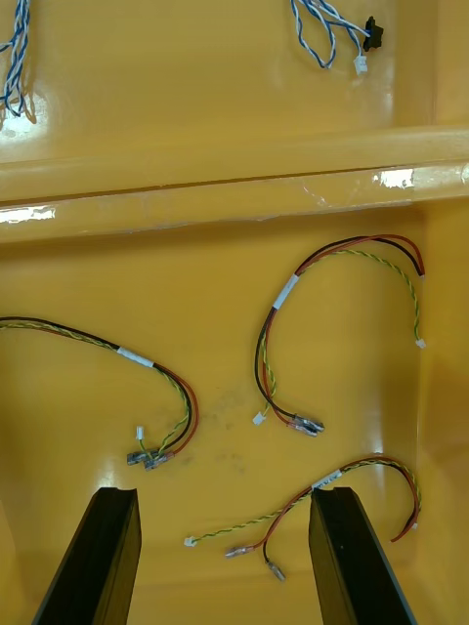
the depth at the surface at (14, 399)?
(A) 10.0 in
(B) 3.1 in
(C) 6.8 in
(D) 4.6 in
(A) 10.0 in
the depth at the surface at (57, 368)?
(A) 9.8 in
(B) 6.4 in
(A) 9.8 in
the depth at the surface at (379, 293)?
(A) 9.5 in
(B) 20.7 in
(A) 9.5 in
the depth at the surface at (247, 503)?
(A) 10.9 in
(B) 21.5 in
(A) 10.9 in
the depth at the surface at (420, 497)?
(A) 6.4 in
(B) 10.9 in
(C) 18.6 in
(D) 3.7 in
(B) 10.9 in
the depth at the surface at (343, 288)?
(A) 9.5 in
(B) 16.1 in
(A) 9.5 in
